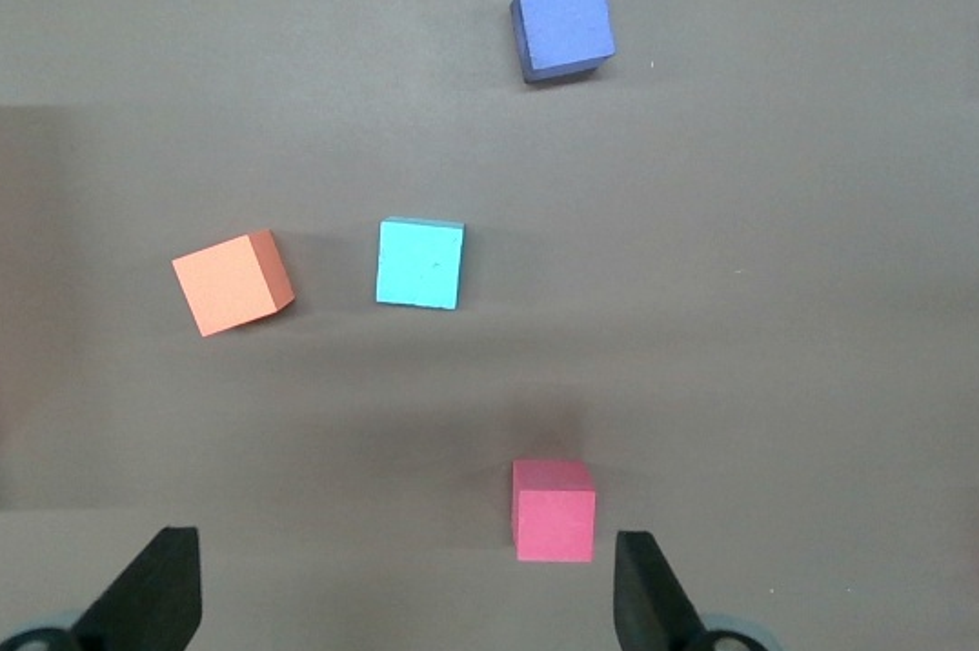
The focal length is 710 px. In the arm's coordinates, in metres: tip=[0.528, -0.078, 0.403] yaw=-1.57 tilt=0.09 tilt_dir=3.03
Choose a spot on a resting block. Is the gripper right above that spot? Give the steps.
Resting block: pixel (233, 280)
Where the gripper would land: (445, 281)
Offset right in the image: about -0.153 m
Offset up in the image: about 0.005 m
Image right, in the arm's axes = (cos(yaw), sin(yaw)) = (cos(-1.57), sin(-1.57)) = (0.001, -1.000)
Image up, in the arm's axes = (-sin(yaw), cos(yaw)) = (1.000, 0.001)
Move = offset right * image right + offset up * image up = -0.153 * (0.001, -1.000) + 0.005 * (1.000, 0.001) = (0.005, 0.153) m
New position = tip + move = (0.528, -0.078) + (0.005, 0.153) = (0.533, 0.075) m
Distance to move = sqrt(0.005^2 + 0.153^2) = 0.153 m
Lined up (within 0.02 m)? 0.153 >= 0.02, so no
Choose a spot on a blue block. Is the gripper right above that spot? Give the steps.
Blue block: pixel (561, 13)
Where the gripper would land: (445, 281)
Offset right in the image: about 0.083 m
Offset up in the image: about 0.184 m
Image right, in the arm's axes = (cos(yaw), sin(yaw)) = (cos(-1.57), sin(-1.57)) = (0.001, -1.000)
Image up, in the arm's axes = (-sin(yaw), cos(yaw)) = (1.000, 0.001)
Move = offset right * image right + offset up * image up = 0.083 * (0.001, -1.000) + 0.184 * (1.000, 0.001) = (0.184, -0.083) m
New position = tip + move = (0.528, -0.078) + (0.184, -0.083) = (0.712, -0.161) m
Distance to move = sqrt(0.184^2 + (-0.083)^2) = 0.202 m
Lined up (within 0.02 m)? 0.202 >= 0.02, so no
